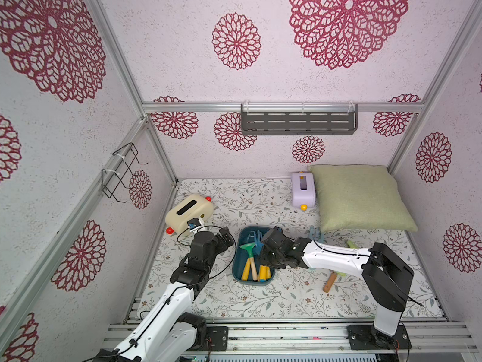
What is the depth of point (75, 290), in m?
0.649
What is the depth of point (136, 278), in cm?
93.9
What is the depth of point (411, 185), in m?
1.095
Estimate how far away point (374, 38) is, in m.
0.785
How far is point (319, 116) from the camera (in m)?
0.953
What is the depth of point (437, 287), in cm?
91.4
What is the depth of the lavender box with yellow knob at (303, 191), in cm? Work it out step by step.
Endpoints: (290, 191), (316, 191)
Physical size: about 11.8 cm
Size in the image = 316 - 290 = 26 px
Focal length: about 220 px
Depth = focal length * physical size / size in the image = 220 * 11.8 / 26 = 99.8 cm
